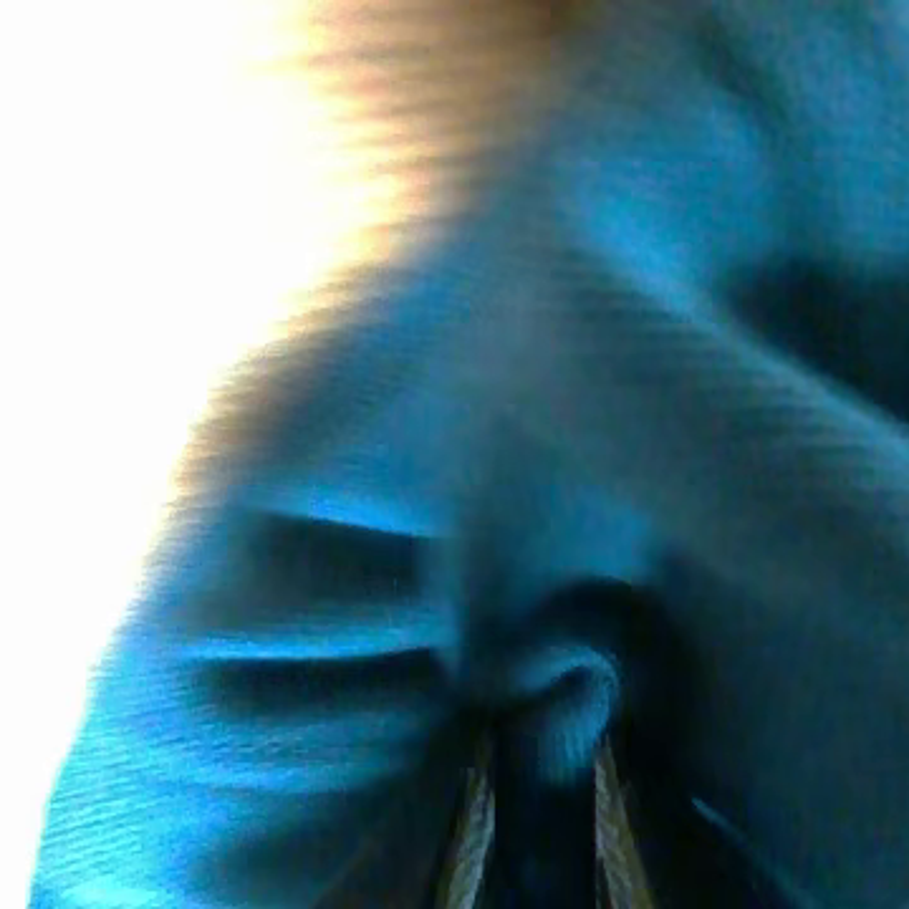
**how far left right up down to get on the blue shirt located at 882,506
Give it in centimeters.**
right: 3.3 / up: 3.3

